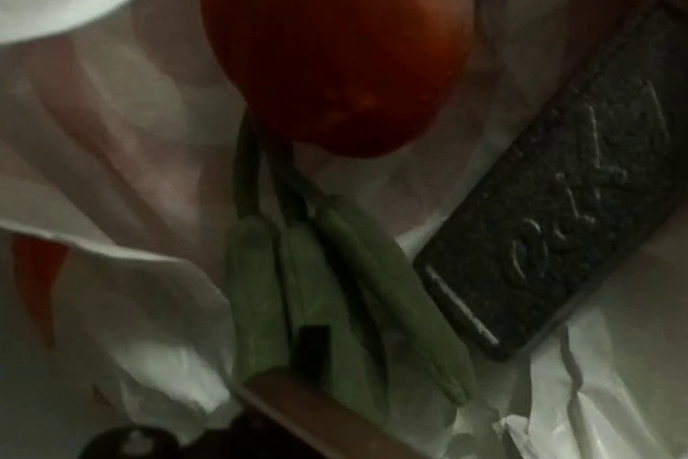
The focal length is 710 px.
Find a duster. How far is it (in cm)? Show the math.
Pixel: (588, 182)
Edge pixels: (532, 120), (655, 233)
Apparent span = √((655 − 532)² + (233 − 120)²) = 167 px
Real span ≈ 5.4 cm
Depth = focal length × real span / apparent span = 710 × 5.4 / 167 = 23.0 cm
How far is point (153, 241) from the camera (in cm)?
26.8
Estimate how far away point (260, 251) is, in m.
0.231
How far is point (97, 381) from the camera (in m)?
0.244
